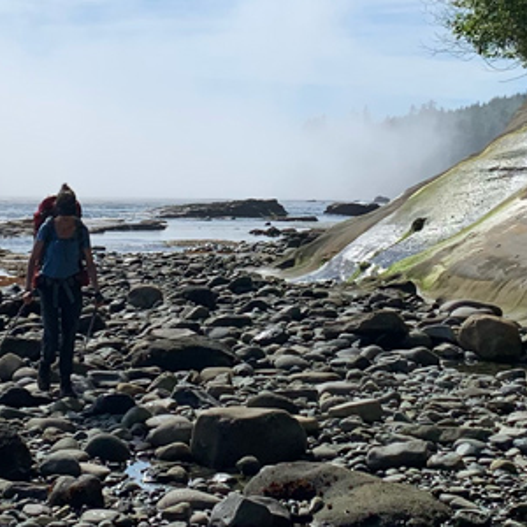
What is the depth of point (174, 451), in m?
8.523
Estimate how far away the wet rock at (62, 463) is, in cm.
796.1
